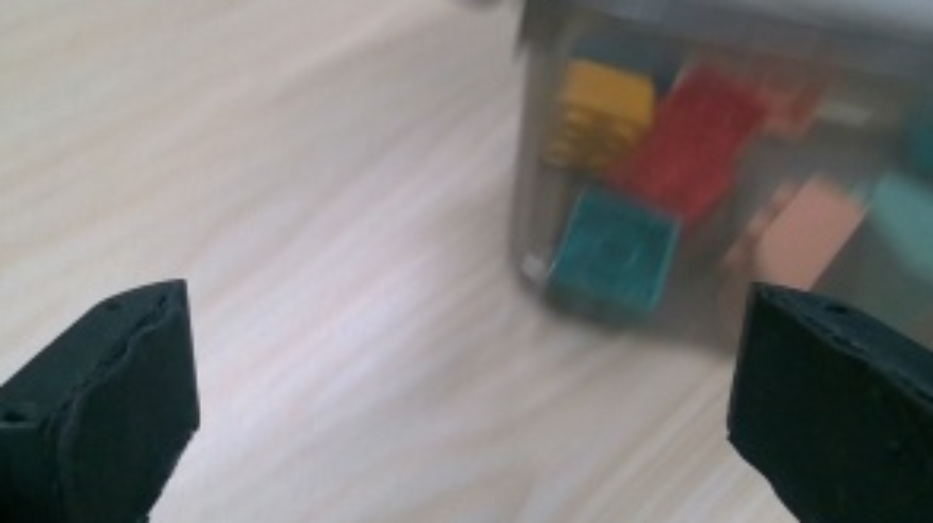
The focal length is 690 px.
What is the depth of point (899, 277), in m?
0.20
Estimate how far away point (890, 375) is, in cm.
7.1
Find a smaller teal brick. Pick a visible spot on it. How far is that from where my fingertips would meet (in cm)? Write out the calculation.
Where the fingertips would meet: at (460, 331), depth ≈ 11.4 cm
Smaller teal brick: at (614, 251), depth ≈ 19.6 cm
Forward = object depth − fingertip depth = 19.6 − 11.4 = 8.2 cm
Right of the fingertips ≈ 5.1 cm
Down from the fingertips ≈ -1.7 cm
Distance = √(forward² + right² + down²) = √(8.2² + 5.1² + (-1.7)²) = 9.8 cm
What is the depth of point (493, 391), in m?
0.22
